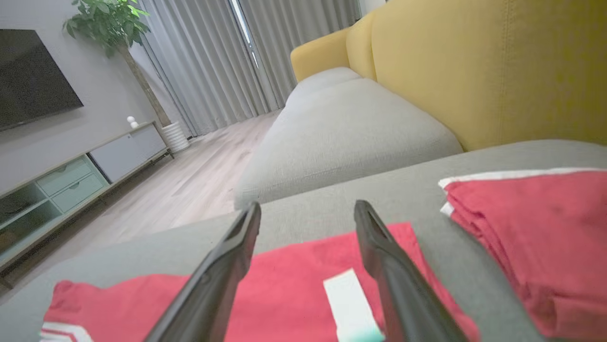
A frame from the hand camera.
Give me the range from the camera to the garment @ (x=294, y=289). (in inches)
7.8 in.
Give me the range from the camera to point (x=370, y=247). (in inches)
3.2 in.
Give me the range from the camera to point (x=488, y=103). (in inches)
16.7 in.
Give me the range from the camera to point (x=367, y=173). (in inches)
19.8 in.
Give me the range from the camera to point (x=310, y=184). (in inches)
20.9 in.
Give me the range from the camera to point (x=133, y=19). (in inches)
97.6 in.
